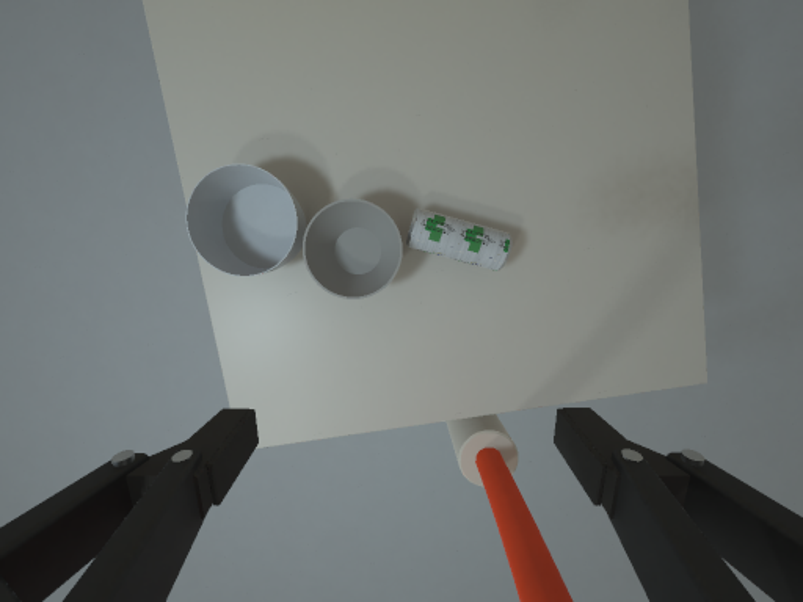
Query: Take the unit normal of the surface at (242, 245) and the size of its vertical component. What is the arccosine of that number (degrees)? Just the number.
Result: 0
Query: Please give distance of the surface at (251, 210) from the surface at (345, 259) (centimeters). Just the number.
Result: 15
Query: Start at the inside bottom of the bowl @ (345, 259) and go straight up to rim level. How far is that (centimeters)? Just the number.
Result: 6
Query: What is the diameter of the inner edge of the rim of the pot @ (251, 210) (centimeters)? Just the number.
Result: 13
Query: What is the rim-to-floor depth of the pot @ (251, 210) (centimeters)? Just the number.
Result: 7
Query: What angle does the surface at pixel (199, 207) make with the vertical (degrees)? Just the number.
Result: 4
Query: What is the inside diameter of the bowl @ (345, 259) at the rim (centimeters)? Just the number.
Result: 12
